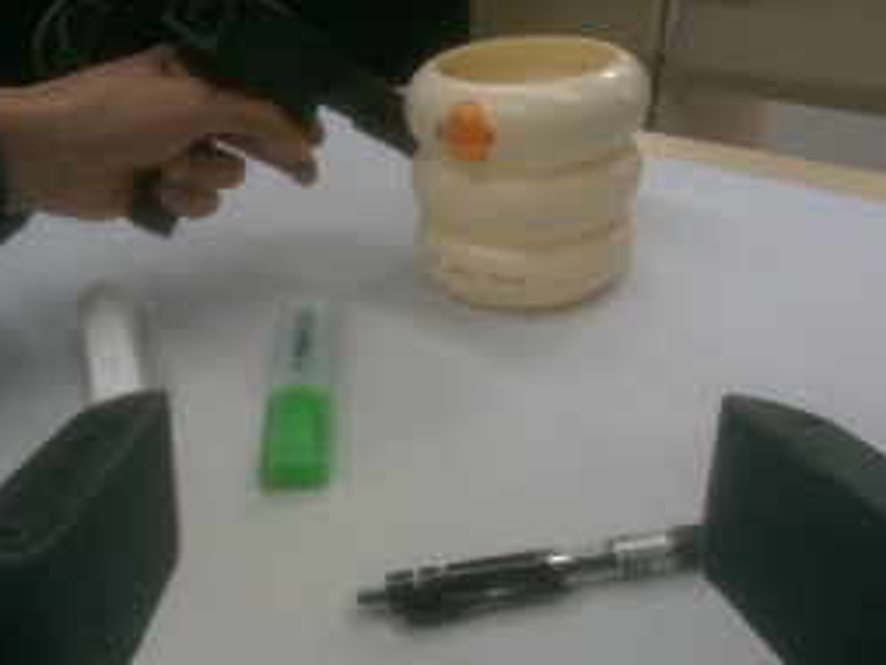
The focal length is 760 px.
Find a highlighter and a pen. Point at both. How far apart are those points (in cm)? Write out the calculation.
Highlighter: pixel (295, 418), depth ≈ 27.7 cm
Pen: pixel (435, 593), depth ≈ 21.5 cm
Offset across the image ≈ 6.5 cm
Depth offset = 27.7 − 21.5 = 6.2 cm
Straight-line distance = √(offset across the image² + depth offset²) = √(6.5² + 6.2²) = 9.0 cm
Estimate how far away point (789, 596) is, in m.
0.09
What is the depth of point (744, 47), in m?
1.57
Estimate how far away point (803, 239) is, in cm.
37.8
